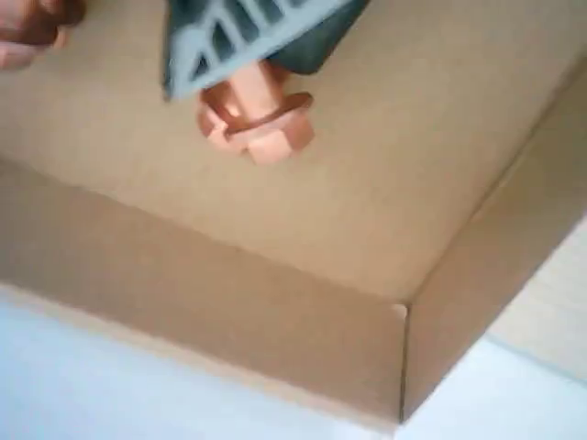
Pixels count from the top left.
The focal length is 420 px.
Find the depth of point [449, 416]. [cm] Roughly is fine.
I'd estimate 21 centimeters.

